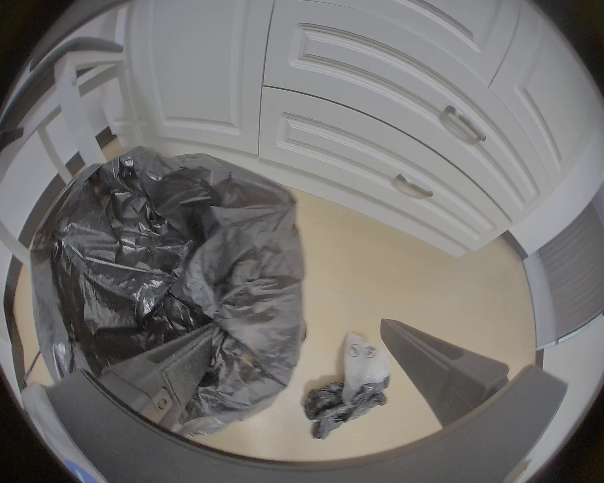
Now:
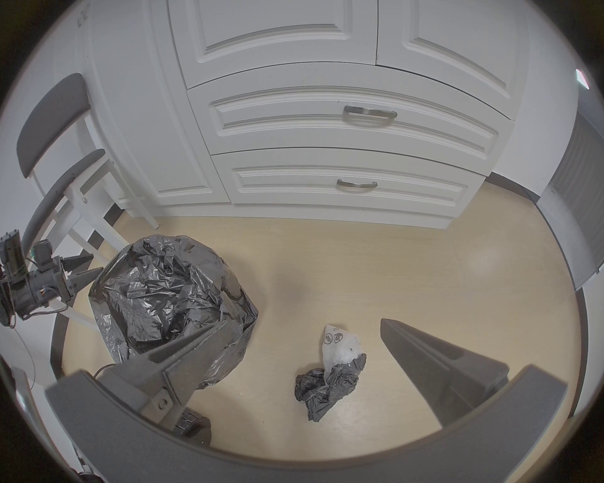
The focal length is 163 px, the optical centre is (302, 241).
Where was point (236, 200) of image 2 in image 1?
[266, 154]
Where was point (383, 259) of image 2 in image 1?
[408, 272]
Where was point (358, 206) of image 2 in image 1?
[401, 209]
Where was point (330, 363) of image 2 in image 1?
[357, 380]
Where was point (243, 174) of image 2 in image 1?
[293, 125]
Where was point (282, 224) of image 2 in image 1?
[310, 201]
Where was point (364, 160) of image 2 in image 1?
[434, 165]
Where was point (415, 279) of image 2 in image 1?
[431, 299]
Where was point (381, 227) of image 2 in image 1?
[408, 238]
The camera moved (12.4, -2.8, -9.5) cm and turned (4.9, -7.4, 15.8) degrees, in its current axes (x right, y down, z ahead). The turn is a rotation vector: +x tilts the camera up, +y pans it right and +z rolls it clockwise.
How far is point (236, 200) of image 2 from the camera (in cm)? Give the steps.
In image 1: (266, 154)
Lens distortion: too large to triangulate
Depth by eye ≈ 51.3 cm
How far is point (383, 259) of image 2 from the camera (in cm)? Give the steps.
In image 1: (408, 272)
Lens distortion: too large to triangulate
Depth by eye ≈ 46.3 cm
